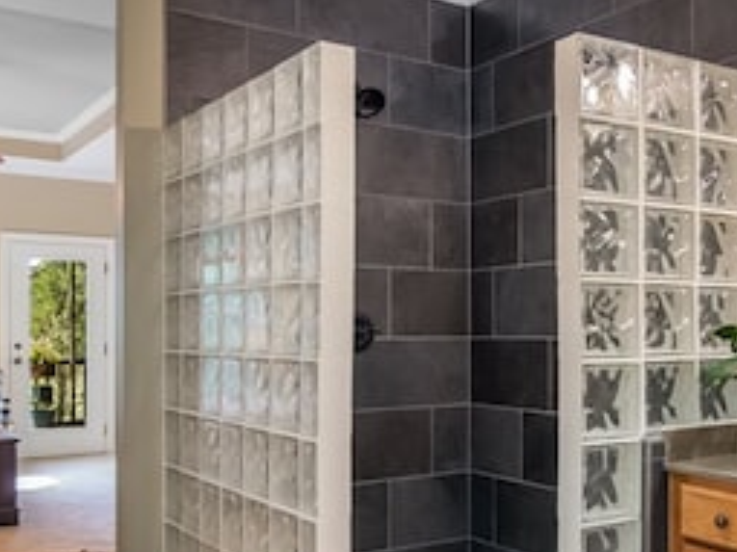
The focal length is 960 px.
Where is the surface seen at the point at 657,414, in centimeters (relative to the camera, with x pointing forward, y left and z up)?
(236, -74, -36)

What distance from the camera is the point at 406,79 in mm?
4165

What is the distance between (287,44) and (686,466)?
238cm

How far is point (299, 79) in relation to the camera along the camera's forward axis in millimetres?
2684

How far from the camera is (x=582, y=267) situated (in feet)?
7.50

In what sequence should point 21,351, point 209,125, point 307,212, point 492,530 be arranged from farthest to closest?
point 21,351 → point 492,530 → point 209,125 → point 307,212

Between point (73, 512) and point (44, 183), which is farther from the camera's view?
point (44, 183)

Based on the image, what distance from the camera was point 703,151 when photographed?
245 centimetres

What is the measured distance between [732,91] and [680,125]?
0.77ft

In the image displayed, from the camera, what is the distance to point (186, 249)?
352 centimetres

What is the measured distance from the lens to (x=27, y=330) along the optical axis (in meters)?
8.97

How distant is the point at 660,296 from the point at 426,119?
2.00m

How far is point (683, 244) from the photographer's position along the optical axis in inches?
94.8

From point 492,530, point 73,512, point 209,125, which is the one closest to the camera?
point 209,125

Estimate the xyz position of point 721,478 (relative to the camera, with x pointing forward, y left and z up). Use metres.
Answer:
(2.15, -0.84, -0.48)

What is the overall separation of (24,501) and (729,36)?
5787 millimetres

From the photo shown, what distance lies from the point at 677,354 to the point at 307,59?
1.23 metres

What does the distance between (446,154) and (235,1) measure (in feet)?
3.37

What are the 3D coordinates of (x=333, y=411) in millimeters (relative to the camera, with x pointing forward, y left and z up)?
(2479, 76, -346)

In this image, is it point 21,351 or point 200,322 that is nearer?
point 200,322

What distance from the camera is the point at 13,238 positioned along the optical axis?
350 inches

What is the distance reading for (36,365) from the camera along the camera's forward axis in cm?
910

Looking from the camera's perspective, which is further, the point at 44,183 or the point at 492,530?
the point at 44,183
